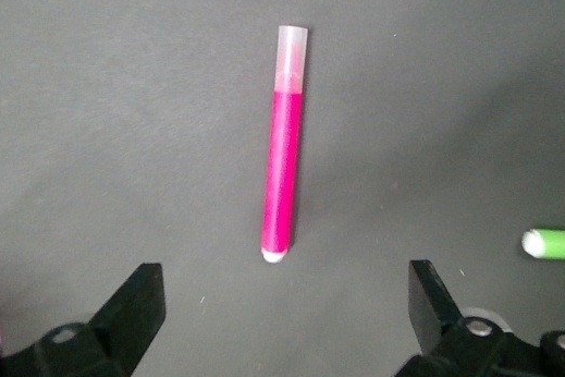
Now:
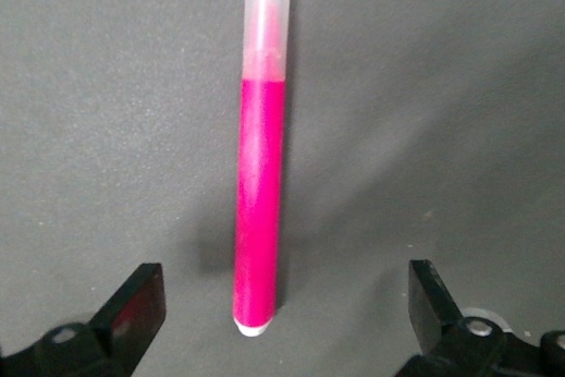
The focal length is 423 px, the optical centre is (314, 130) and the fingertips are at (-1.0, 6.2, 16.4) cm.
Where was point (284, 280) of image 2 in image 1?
[296, 225]
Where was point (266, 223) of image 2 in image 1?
[286, 186]
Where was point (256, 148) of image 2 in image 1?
[281, 136]
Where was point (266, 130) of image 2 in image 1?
[289, 124]
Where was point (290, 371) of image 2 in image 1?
[298, 291]
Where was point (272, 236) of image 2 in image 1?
[290, 195]
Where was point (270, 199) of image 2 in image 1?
[290, 170]
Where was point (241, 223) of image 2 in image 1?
[269, 184]
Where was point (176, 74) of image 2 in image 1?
[230, 86]
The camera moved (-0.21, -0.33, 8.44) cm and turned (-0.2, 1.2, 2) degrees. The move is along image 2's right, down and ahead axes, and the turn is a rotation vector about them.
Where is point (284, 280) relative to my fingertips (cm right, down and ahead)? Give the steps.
Same point in image 1: (296, 225)
Lens distortion: small
Without the rotation = (296, 225) rotated by (0.2, -1.2, -2) degrees = (290, 224)
Shift in y = 224 - 280 = -56 px
Pixels from centre = 224 - 130 = 94 px
Depth = (focal length * move down - pixels from centre * move ahead) / shift = (423 * (-0.33) - 94 * 8.44) / (-56) = (-139.59 - 793.36) / (-56) = -932.95 / (-56) = 16.7 cm
Right of the camera = (x - centre x) * depth / focal length = (284 - 314) * 16.7 / 423 = -1.2 cm
Down from the camera = (y - centre y) * depth / focal length = (280 - 130) * 16.7 / 423 = 5.9 cm
Offset = (right, down, depth) - fingertips = (-1.2, 5.9, 16.7) - (-1.0, 6.2, 16.4) = (-0.2, -0.3, 0.3) cm
If I closed now, would that point be between the fingertips? yes
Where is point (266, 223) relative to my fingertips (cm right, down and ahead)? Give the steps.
Same point in image 1: (286, 186)
Lens distortion: small
Without the rotation = (286, 186) rotated by (0.2, -1.2, -2) degrees = (279, 186)
Shift in y = 186 - 223 = -37 px
Pixels from centre = 186 - 130 = 56 px
Depth = (focal length * move down - pixels from centre * move ahead) / shift = (423 * (-0.33) - 56 * 8.44) / (-37) = (-139.59 - 472.64) / (-37) = -612.23 / (-37) = 16.5 cm
Right of the camera = (x - centre x) * depth / focal length = (266 - 314) * 16.5 / 423 = -1.9 cm
Down from the camera = (y - centre y) * depth / focal length = (223 - 130) * 16.5 / 423 = 3.6 cm
Offset = (right, down, depth) - fingertips = (-1.9, 3.6, 16.5) - (-1.0, 6.2, 16.4) = (-0.9, -2.6, 0.1) cm
If I closed now, would that point be between the fingertips? no
